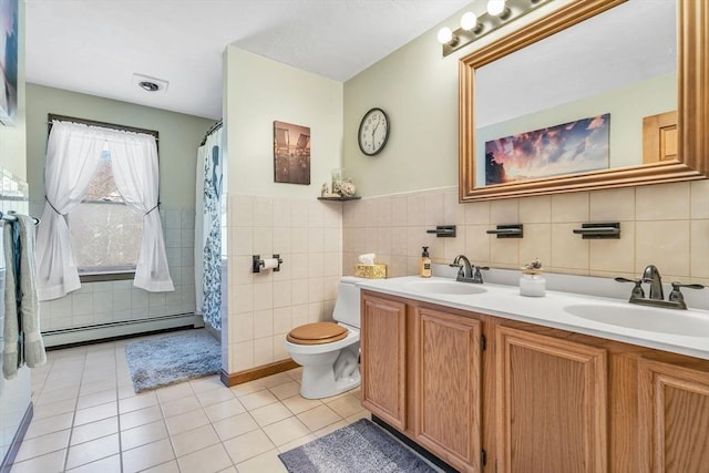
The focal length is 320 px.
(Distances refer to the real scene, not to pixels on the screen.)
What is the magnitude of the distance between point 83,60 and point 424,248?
297 centimetres

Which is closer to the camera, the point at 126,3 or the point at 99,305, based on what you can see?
the point at 126,3

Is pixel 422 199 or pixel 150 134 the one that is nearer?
pixel 422 199

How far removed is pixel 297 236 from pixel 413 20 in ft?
5.58

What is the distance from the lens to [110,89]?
298 centimetres

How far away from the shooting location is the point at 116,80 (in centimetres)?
280

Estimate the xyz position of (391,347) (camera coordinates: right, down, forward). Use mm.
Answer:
(186, 555, 1601)

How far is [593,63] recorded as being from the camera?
139 centimetres

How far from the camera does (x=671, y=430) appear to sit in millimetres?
805

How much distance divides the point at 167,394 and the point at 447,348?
193cm

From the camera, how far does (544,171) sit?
1533 mm

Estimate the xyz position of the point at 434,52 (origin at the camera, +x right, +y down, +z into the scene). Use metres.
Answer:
(0.52, -1.19, 2.06)

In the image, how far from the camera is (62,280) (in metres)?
2.93

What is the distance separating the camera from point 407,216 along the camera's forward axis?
7.35 feet

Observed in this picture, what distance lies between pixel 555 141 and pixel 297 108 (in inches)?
74.7

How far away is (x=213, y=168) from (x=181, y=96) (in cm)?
88

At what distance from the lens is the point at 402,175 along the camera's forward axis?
2.29 meters

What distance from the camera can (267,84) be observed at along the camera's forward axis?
8.06 feet

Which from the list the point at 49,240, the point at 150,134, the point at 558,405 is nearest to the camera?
the point at 558,405

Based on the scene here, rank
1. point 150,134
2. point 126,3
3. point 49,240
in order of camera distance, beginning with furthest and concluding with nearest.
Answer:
point 150,134 > point 49,240 > point 126,3

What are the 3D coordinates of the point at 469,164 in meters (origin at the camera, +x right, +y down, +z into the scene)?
(0.65, -0.41, 1.82)

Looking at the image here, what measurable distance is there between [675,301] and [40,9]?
3.47 m

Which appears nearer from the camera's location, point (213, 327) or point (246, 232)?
point (246, 232)
